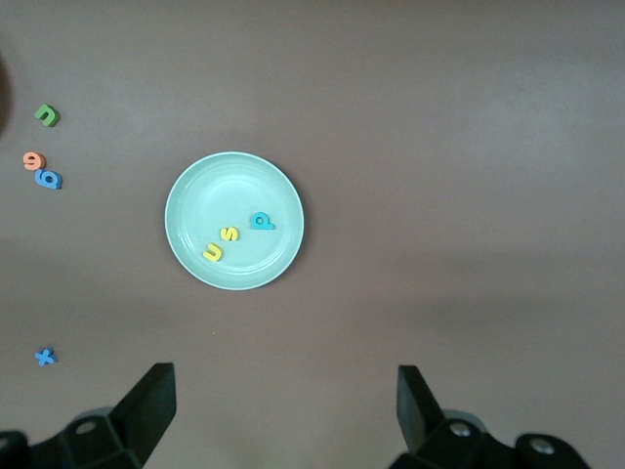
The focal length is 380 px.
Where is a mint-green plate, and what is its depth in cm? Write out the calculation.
Pixel: (229, 186)
Endpoints: (165, 220), (303, 220)
Span in pixels = 303 - 165 = 138 px
Real span ≈ 19.8 cm
Depth = focal length · real span / span in pixels = 380 · 19.8 / 138 = 54.5 cm
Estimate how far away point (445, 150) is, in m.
0.548
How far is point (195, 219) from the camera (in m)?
0.557
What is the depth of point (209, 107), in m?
0.538
